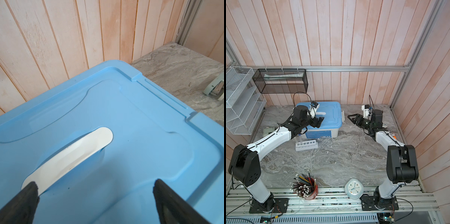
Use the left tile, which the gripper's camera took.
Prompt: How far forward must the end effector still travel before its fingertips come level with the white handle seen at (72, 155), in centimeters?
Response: 5.0 centimeters

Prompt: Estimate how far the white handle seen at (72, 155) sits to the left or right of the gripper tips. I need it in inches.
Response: 1.0 inches left

